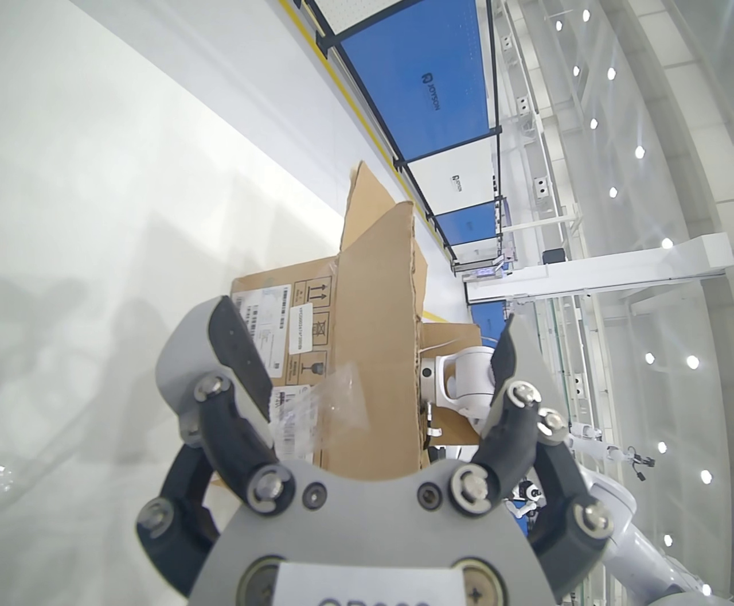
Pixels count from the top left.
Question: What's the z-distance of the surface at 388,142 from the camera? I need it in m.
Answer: About 2.9 metres from the camera.

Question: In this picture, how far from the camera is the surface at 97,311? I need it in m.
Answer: It's roughly 0.2 metres from the lens.

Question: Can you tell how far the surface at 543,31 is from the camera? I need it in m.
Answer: I'd say 6.1 metres.

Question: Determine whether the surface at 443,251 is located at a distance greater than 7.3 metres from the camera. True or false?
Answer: False

